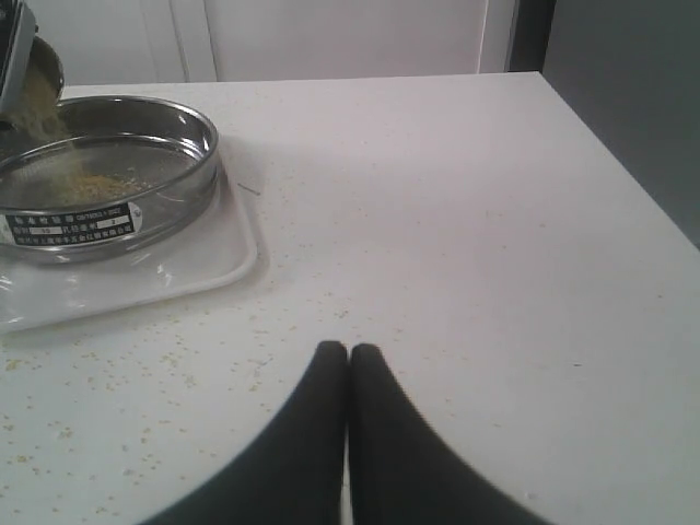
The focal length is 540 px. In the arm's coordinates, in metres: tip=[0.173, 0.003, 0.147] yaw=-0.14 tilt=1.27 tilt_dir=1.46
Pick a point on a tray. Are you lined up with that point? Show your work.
Tray: at (202, 268)
Spot straight below the gripper: below the picture
Offset right in the picture ≈ -0.115 m
Offset up in the picture ≈ 0.220 m
Picture right, in the arm's axes = (cos(yaw), sin(yaw)) = (cos(-0.14), sin(-0.14)) = (0.990, -0.140)
Picture up, in the arm's axes = (-sin(yaw), cos(yaw)) = (0.140, 0.990)
Move = offset right * picture right + offset up * picture up = -0.115 * (0.990, -0.140) + 0.220 * (0.140, 0.990) = (-0.083, 0.234) m
Goal = tip + move = (0.173, 0.003) + (-0.083, 0.234) = (0.090, 0.237) m
Length of the move = sqrt((-0.083)^2 + 0.234^2) = 0.248 m
Lined up (within 0.02 m)? 0.248 >= 0.02, so no
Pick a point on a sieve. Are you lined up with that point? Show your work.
Sieve: at (164, 213)
Spot straight below the gripper: below the picture
Offset right in the picture ≈ -0.141 m
Offset up in the picture ≈ 0.245 m
Picture right, in the arm's axes = (cos(yaw), sin(yaw)) = (cos(-0.14), sin(-0.14)) = (0.990, -0.140)
Picture up, in the arm's axes = (-sin(yaw), cos(yaw)) = (0.140, 0.990)
Move = offset right * picture right + offset up * picture up = -0.141 * (0.990, -0.140) + 0.245 * (0.140, 0.990) = (-0.105, 0.262) m
Goal = tip + move = (0.173, 0.003) + (-0.105, 0.262) = (0.068, 0.265) m
Length of the move = sqrt((-0.105)^2 + 0.262^2) = 0.282 m
Lined up (within 0.02 m)? 0.282 >= 0.02, so no
